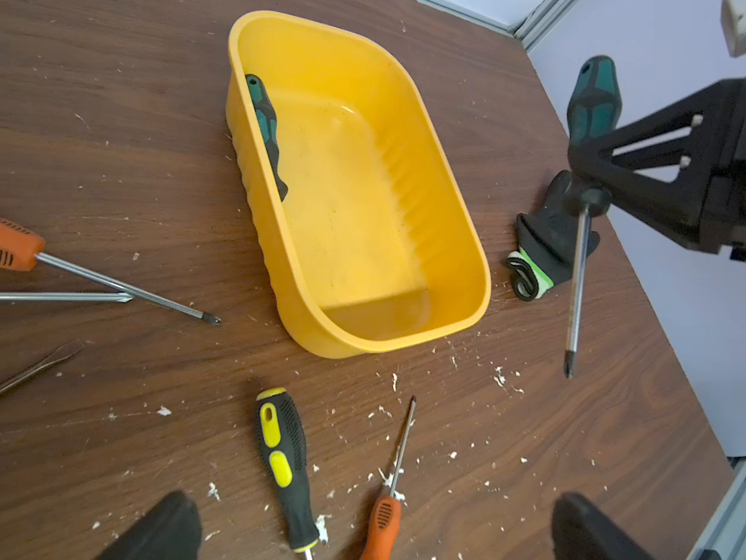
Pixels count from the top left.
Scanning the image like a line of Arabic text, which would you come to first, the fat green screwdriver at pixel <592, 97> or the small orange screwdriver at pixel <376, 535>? The fat green screwdriver.
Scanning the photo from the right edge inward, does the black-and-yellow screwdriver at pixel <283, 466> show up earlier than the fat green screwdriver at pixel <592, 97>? No.
